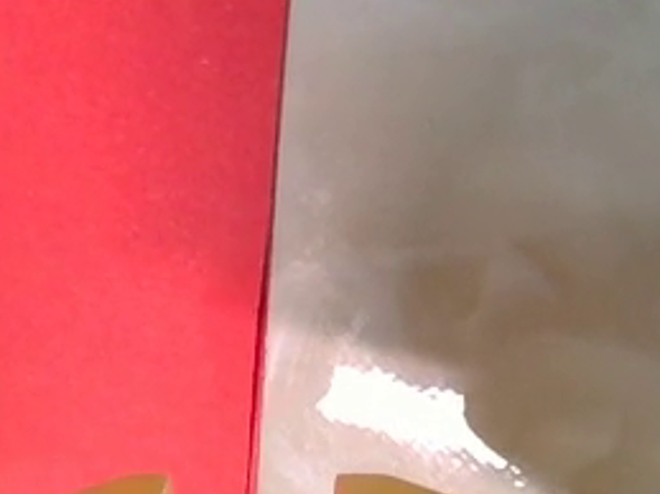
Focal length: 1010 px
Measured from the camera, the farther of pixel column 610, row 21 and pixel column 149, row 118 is pixel column 149, row 118.
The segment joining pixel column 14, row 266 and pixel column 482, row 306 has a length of 2 inches.
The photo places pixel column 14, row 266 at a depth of 5 inches.
